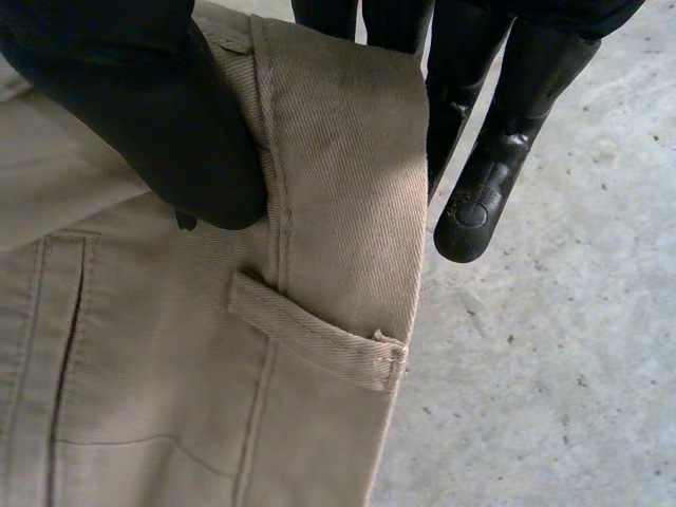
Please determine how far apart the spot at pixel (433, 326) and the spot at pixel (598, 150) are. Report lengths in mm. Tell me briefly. Close to 375 millimetres.
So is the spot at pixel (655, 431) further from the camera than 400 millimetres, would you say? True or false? True
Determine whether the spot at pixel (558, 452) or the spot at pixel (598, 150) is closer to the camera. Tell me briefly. The spot at pixel (558, 452).
